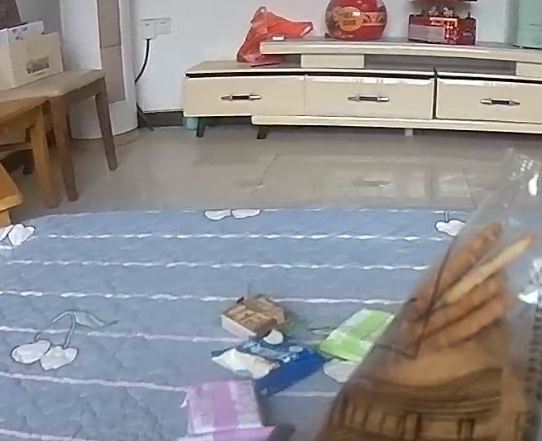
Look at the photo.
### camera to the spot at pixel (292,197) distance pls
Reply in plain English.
Estimated at 7.0 feet.

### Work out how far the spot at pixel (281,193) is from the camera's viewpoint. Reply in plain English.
Roughly 7.2 feet from the viewpoint.

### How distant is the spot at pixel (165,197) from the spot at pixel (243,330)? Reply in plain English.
roughly 5.8 feet

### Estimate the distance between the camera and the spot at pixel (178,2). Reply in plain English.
About 9.0 feet from the camera.

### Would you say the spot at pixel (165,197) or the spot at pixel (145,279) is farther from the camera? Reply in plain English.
It's the spot at pixel (165,197).

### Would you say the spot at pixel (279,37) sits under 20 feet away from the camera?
yes

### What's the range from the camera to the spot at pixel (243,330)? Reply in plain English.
I'd estimate 1.5 feet.

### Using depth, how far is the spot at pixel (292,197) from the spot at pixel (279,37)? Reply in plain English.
Somewhere around 3.0 feet.

